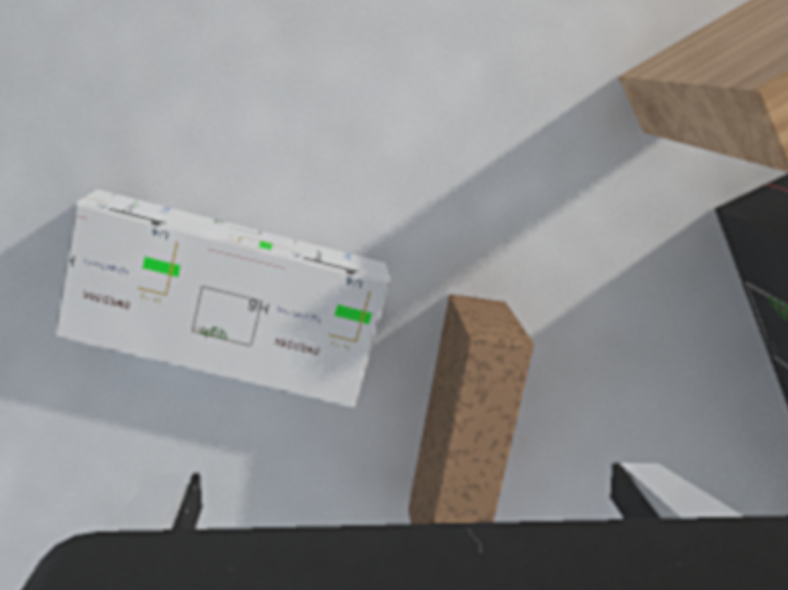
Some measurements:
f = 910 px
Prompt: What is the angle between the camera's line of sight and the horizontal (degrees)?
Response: 75°

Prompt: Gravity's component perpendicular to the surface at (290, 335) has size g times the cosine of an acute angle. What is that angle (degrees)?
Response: 0°

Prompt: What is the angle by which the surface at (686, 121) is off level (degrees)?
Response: 90°

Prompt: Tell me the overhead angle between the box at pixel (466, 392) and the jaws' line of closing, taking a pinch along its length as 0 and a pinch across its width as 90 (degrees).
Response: 80°

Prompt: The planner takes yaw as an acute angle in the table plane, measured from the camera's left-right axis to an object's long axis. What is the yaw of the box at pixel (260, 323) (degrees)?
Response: 16°

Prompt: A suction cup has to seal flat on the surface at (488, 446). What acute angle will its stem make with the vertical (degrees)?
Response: 0°

